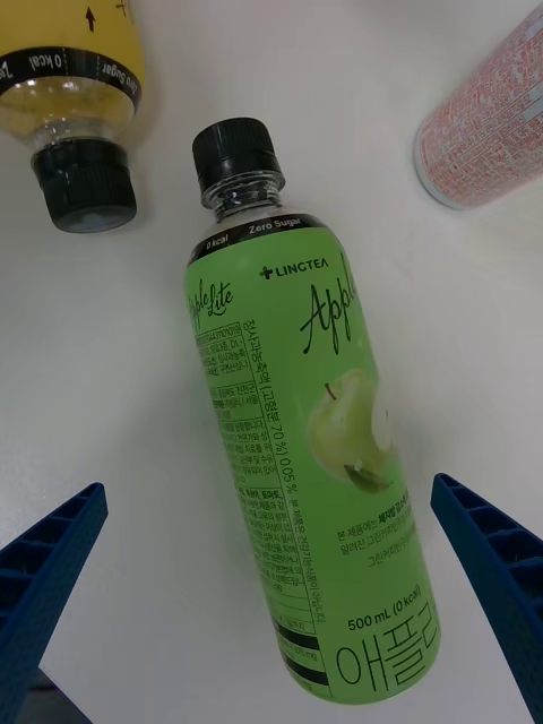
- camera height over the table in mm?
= 199
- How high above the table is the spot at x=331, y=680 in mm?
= 57
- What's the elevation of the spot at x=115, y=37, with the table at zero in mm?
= 52
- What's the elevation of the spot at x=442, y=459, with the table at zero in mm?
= 0
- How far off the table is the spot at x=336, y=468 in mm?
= 63
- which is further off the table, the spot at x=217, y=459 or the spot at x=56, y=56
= spot at x=56, y=56
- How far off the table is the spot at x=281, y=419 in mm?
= 61
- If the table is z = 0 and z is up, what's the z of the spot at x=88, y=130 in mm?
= 44
